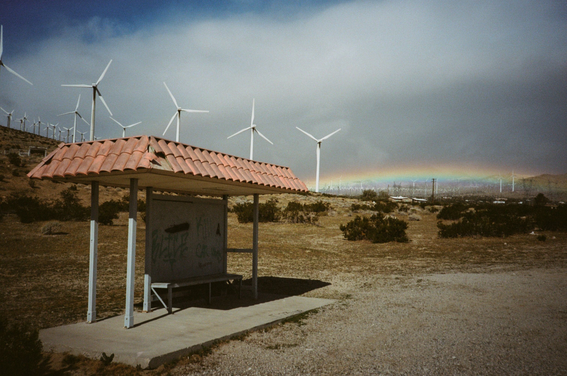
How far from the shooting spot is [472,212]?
1502 inches

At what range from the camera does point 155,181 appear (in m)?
7.66

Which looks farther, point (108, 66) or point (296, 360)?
point (108, 66)

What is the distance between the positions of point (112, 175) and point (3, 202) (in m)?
28.1

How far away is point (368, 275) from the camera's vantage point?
557 inches

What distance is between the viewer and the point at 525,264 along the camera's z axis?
15430 mm

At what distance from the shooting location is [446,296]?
10.2 m

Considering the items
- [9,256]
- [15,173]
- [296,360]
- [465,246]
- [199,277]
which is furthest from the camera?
[15,173]

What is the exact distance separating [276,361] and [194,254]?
4.71 metres

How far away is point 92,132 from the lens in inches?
1152

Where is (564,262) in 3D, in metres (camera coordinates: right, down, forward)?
(10.39, 2.75, 15.69)

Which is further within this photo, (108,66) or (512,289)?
(108,66)

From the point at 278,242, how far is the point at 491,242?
11625 mm

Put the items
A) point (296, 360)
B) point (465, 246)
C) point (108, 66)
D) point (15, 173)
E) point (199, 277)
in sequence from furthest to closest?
point (15, 173)
point (108, 66)
point (465, 246)
point (199, 277)
point (296, 360)

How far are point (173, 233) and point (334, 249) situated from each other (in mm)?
14048

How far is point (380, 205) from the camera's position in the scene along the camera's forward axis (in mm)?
50375

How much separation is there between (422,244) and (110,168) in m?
20.0

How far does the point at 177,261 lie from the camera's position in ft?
30.6

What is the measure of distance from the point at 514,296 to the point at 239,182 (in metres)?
6.99

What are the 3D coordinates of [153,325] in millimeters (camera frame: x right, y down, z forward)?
(-2195, 2327, 7164)

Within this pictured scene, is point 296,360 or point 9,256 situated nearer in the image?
point 296,360

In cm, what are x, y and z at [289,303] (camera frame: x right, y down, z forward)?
(14, 258, 950)

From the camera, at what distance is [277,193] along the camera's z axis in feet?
32.2
